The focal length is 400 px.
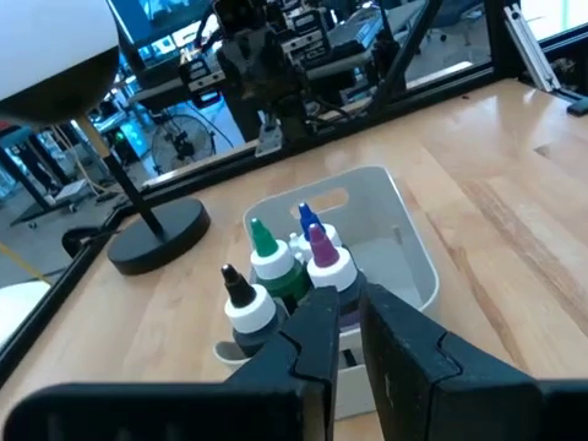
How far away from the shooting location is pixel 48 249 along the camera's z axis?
3.385 metres

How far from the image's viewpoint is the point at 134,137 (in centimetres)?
465.7

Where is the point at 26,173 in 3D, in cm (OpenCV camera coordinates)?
(-285.7, -50.4, 431.5)

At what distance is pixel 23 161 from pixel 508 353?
15.939ft

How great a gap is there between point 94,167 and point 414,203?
4.731 meters

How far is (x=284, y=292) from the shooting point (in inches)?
10.71

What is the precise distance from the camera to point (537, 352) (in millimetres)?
251

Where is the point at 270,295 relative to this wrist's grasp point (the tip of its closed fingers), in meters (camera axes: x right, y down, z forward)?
(-0.029, 0.027, 0.139)

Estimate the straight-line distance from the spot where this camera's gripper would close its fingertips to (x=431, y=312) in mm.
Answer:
127

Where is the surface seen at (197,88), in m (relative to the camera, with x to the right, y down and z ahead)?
(-0.119, -0.163, 0.497)

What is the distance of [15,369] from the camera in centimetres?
46.8

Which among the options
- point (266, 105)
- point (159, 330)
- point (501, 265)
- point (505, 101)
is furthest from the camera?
point (266, 105)

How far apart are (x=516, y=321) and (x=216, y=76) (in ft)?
1.363

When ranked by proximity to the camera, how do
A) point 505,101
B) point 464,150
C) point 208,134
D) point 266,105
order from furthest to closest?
point 208,134 → point 266,105 → point 505,101 → point 464,150

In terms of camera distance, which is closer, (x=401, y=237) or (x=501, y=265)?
(x=501, y=265)

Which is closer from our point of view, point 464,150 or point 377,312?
point 377,312

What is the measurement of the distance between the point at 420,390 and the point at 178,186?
72.8 cm

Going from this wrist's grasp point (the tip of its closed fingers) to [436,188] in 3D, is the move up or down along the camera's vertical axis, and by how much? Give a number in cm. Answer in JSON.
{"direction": "up", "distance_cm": 5.8}

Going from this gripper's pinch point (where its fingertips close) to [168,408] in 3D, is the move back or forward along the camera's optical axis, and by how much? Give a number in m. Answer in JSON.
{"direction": "back", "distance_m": 0.073}

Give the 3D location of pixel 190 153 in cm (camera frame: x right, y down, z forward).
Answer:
(-87.2, -56.5, 339.5)

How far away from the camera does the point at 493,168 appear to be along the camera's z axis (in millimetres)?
445

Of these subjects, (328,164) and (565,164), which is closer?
(565,164)

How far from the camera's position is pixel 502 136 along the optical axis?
0.495m

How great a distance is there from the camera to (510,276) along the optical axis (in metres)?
0.309

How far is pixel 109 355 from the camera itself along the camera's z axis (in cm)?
42.2

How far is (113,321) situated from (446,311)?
377mm

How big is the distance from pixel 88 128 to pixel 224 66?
0.643 ft
